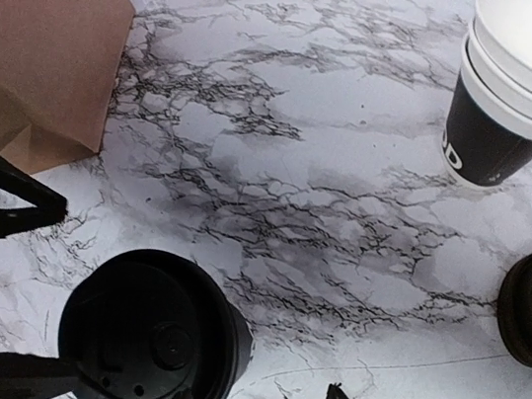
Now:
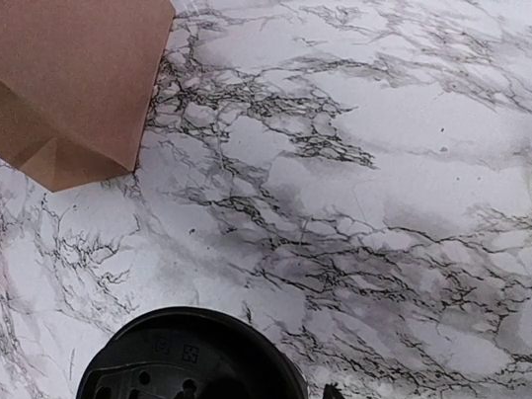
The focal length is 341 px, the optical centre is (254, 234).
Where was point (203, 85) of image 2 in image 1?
[158, 76]
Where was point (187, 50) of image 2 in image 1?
[144, 46]
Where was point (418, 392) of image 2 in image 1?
[343, 325]
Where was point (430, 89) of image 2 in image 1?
[355, 72]
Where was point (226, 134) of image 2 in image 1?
[177, 118]
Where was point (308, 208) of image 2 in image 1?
[244, 175]
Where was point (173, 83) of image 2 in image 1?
[132, 76]
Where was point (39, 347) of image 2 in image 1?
[17, 314]
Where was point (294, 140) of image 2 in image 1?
[234, 120]
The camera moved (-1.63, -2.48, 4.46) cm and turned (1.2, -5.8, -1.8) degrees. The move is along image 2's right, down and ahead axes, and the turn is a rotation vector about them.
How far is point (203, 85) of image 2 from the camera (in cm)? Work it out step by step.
Match in image 1: (158, 76)
Lens distortion: too large to triangulate
Estimated depth ≈ 31.1 cm
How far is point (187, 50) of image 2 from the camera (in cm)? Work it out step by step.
Match in image 1: (144, 46)
Lens distortion: too large to triangulate
Estimated depth ≈ 34.1 cm
